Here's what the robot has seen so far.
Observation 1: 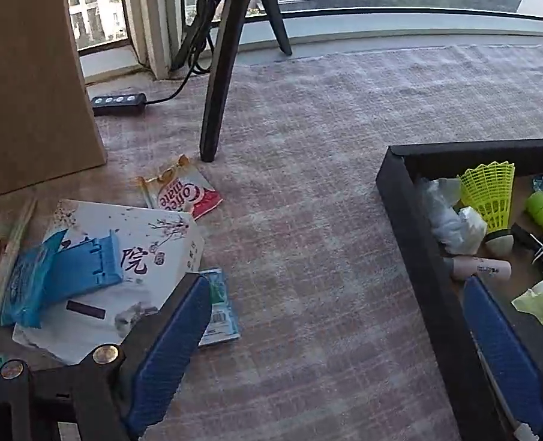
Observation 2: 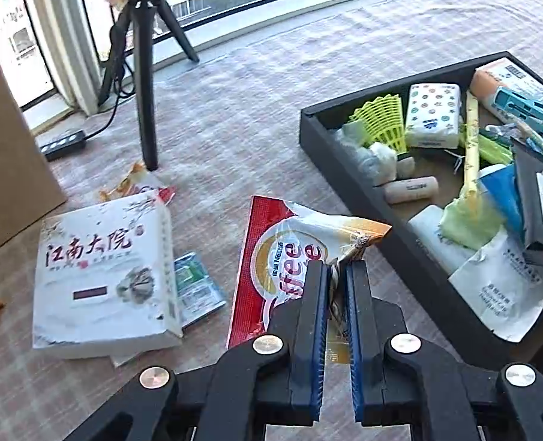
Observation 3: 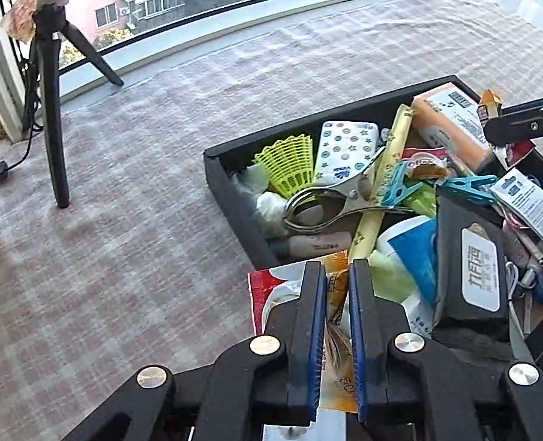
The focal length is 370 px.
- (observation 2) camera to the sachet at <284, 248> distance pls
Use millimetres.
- The sachet at <284, 248> sits about 130 millimeters away.
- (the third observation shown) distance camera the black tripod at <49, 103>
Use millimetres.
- Roughly 282 millimeters from the viewpoint.
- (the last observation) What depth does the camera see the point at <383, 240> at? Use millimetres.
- It's 281 millimeters away.
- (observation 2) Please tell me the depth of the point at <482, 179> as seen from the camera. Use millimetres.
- About 260 millimeters.
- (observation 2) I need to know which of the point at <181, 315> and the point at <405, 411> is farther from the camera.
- The point at <181, 315> is the more distant one.
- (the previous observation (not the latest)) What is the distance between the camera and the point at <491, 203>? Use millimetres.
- 266 millimeters.
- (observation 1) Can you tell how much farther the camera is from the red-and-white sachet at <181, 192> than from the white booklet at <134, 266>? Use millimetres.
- About 78 millimeters further away.
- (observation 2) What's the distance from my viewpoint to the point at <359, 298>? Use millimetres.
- It's roughly 95 millimeters from the lens.
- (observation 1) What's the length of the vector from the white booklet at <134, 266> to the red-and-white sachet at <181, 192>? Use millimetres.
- Just about 95 millimeters.
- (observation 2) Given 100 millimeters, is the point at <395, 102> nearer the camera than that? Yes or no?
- No
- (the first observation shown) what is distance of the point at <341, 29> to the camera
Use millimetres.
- Somewhere near 431 millimeters.
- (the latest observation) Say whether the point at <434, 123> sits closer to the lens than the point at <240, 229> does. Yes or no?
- No
